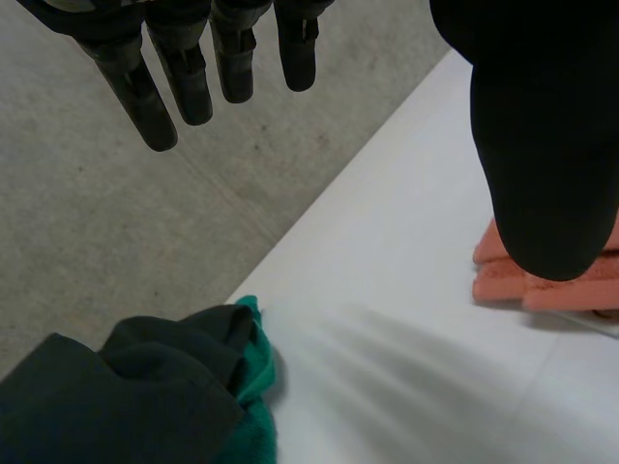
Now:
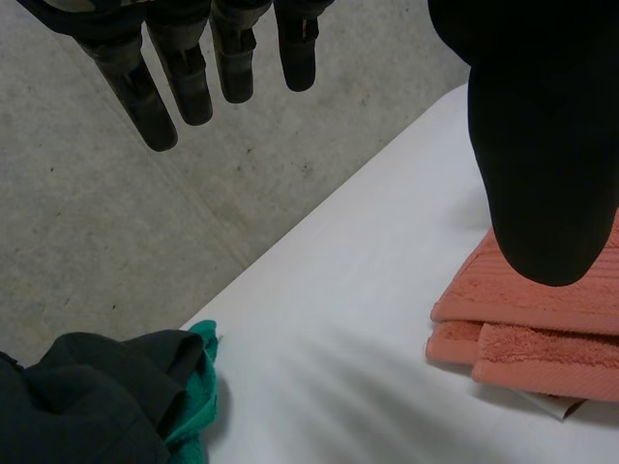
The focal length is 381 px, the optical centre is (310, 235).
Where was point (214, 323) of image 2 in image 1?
[255, 297]
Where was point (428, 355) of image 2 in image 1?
[476, 296]
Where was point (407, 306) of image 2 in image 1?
[446, 256]
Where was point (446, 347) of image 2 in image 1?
[493, 286]
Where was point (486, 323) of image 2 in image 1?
hidden
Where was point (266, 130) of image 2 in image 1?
[278, 105]
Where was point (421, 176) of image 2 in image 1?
[440, 132]
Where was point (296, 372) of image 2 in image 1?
[345, 331]
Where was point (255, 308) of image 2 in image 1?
[292, 279]
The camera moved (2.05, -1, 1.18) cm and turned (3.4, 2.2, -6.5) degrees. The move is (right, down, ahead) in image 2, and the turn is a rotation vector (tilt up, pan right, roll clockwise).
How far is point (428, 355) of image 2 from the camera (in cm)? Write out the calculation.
Match in image 1: (476, 296)
Lens distortion: small
Corrected for the turn = (476, 296) rotated by (-3.4, -2.2, 6.5) degrees = (452, 336)
Disparity in x = 452 - 428 = 24 px
Pixels from centre = 452 - 310 = 142 px
Depth = (focal length · move right - pixels from centre · move ahead) / disparity = (381 · 2.05 - 142 · 1.18) / 24 = (781.05 - 167.56) / 24 = 613.49 / 24 = 25.6 cm
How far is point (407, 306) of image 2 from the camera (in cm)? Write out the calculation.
Match in image 1: (446, 256)
Lens distortion: small
Corrected for the turn = (446, 256) rotated by (-3.4, -2.2, 6.5) degrees = (426, 293)
Disparity in x = 426 - 407 = 19 px
Pixels from centre = 426 - 310 = 116 px
Depth = (focal length · move right - pixels from centre · move ahead) / disparity = (381 · 2.05 - 116 · 1.18) / 19 = (781.05 - 136.88) / 19 = 644.17 / 19 = 33.9 cm
